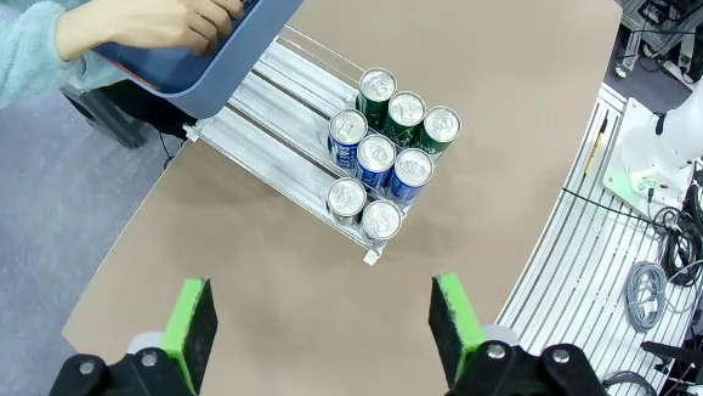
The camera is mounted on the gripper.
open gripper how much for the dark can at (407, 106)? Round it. approx. 5cm
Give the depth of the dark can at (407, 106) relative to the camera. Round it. approx. 58cm
